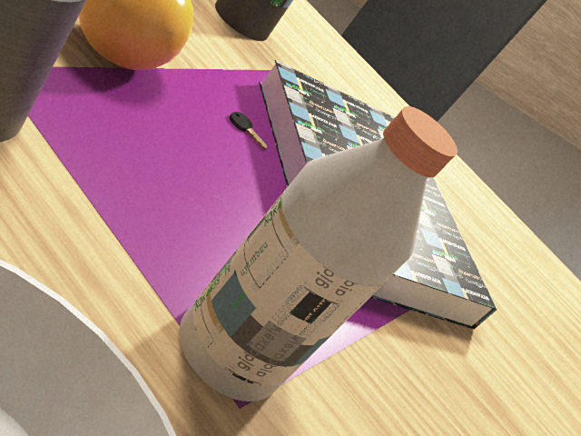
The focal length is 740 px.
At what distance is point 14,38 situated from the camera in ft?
1.16

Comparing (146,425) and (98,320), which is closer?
(146,425)

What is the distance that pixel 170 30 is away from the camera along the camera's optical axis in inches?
19.48

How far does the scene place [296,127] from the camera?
0.56 meters

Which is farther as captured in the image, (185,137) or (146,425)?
(185,137)

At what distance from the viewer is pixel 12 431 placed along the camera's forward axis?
0.29 metres

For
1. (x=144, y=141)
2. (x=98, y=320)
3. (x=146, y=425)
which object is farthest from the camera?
(x=144, y=141)

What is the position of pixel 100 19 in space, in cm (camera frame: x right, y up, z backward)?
(-12.5, 13.0, -48.4)

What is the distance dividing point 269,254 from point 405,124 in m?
0.09

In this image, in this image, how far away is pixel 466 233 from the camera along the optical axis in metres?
0.68

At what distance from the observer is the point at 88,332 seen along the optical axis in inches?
11.54

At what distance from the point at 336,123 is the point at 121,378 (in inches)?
14.44

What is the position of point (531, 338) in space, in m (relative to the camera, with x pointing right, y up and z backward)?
(0.199, -0.100, -0.610)

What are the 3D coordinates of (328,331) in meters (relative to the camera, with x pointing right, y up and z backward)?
(0.018, -0.054, -0.351)

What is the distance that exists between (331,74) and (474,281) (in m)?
0.29

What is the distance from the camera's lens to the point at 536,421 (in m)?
0.53

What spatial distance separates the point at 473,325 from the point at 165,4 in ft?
1.06

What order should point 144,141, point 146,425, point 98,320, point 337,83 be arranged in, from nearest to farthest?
point 146,425 < point 98,320 < point 144,141 < point 337,83

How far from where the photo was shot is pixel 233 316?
35.0 centimetres

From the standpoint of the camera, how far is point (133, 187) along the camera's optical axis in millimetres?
443

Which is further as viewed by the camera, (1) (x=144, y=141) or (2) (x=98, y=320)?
(1) (x=144, y=141)

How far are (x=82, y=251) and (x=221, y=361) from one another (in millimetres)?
94

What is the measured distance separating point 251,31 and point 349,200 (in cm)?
42.0
